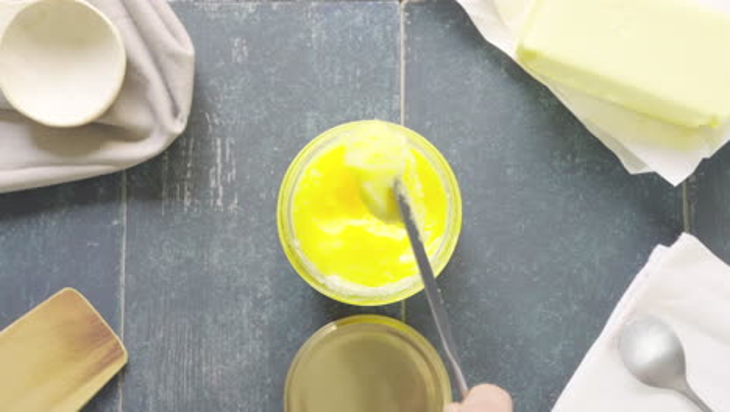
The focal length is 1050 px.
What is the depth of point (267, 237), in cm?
53.3
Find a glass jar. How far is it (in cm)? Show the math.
Pixel: (311, 269)
Edge pixels: (278, 216), (460, 213)
Size in pixels = √((460 - 278)² + (216 - 213)²) = 182 px
Actual size ≈ 8.7 cm
Depth = focal length · actual size / size in pixels = 1050 · 8.7 / 182 = 50.2 cm
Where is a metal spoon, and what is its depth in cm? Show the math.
Pixel: (431, 286)
Edge pixels: (396, 180), (465, 397)
Size in pixels = √((465 - 396)² + (397 - 180)²) = 228 px
Actual size ≈ 10.3 cm
Depth = focal length · actual size / size in pixels = 1050 · 10.3 / 228 = 47.4 cm
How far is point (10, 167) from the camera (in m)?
0.520
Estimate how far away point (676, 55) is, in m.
0.506
